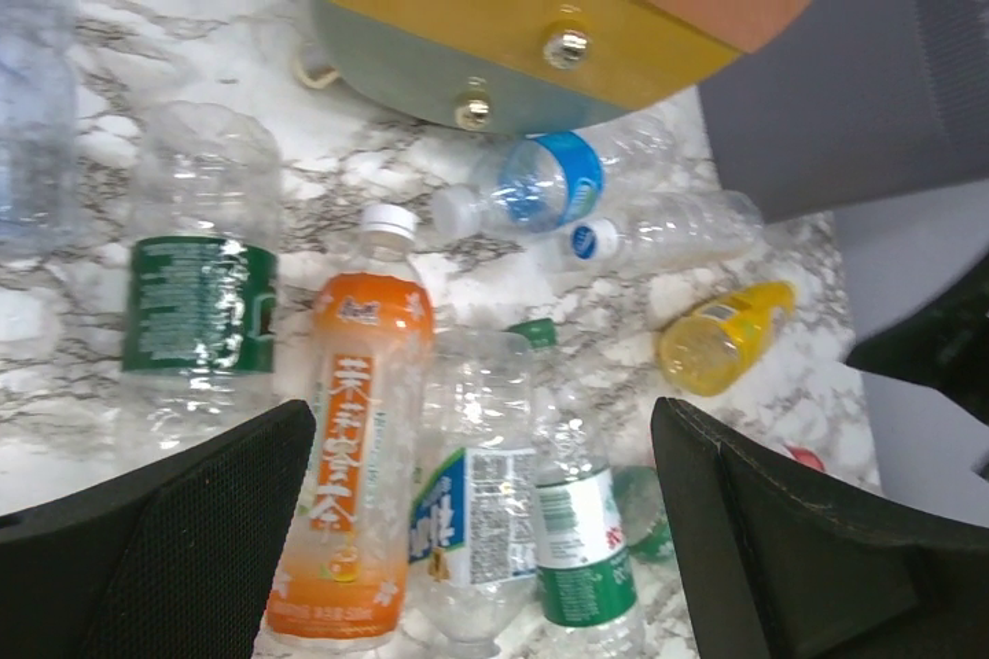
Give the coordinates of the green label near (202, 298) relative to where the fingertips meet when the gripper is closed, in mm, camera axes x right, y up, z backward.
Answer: -118, 34, -93
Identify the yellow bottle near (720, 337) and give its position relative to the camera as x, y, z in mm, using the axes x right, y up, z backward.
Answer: 167, 0, -471
